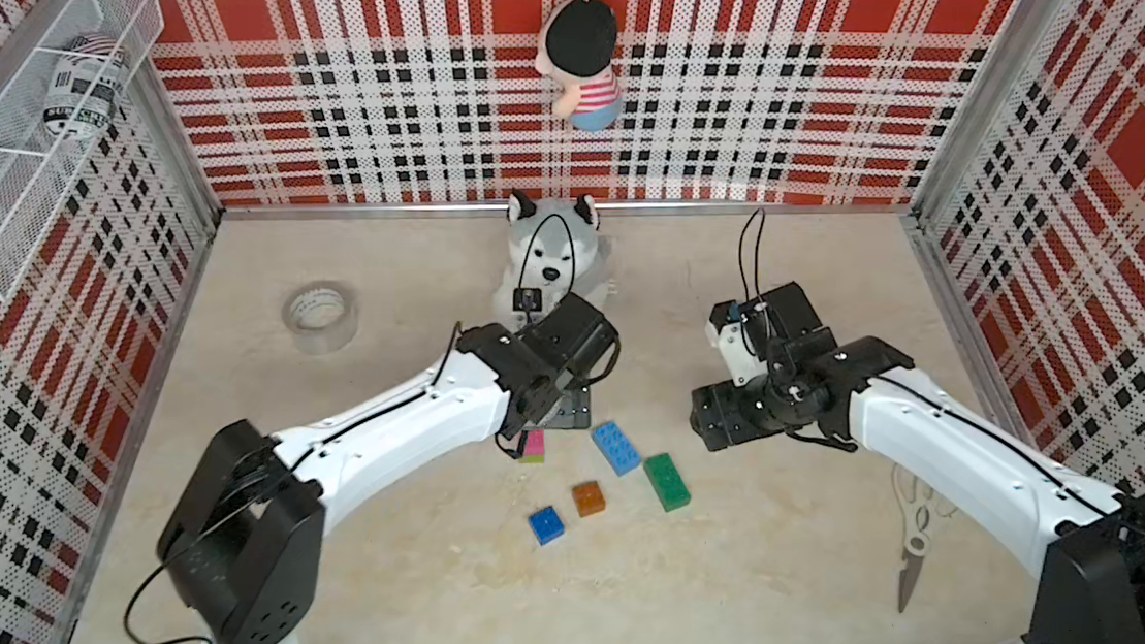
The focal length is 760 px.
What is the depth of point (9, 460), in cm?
81.4
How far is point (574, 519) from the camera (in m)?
0.91
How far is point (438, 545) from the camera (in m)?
0.89
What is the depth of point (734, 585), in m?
0.87
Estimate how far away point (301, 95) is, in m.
1.12
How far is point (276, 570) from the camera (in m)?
0.45
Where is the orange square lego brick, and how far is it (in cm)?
(587, 498), 91.1 cm
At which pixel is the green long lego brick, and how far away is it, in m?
(663, 472), 0.936 m
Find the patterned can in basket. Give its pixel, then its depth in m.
(88, 77), 0.790 m
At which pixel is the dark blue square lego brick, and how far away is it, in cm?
(547, 525), 89.1 cm
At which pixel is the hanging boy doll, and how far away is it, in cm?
(577, 47), 94.9 cm
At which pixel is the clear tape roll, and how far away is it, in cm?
(323, 319), 109.3 cm
